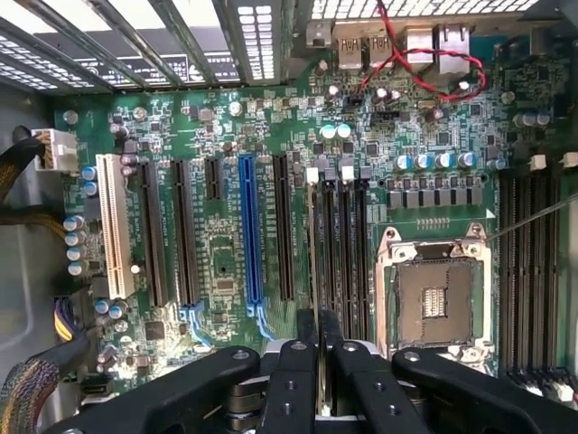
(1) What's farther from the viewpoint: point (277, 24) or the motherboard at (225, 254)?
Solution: The farther one is the motherboard at (225, 254).
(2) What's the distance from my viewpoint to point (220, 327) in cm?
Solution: It's roughly 23.2 cm from the lens.
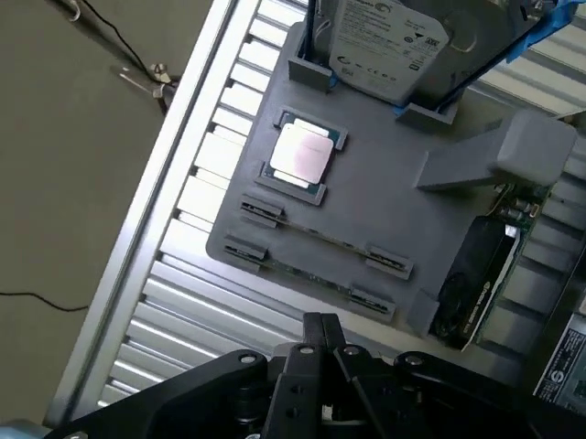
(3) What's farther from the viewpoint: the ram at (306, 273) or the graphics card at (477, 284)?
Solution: The farther one is the ram.
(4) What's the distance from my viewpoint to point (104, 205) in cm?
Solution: It's roughly 118.4 cm from the lens.
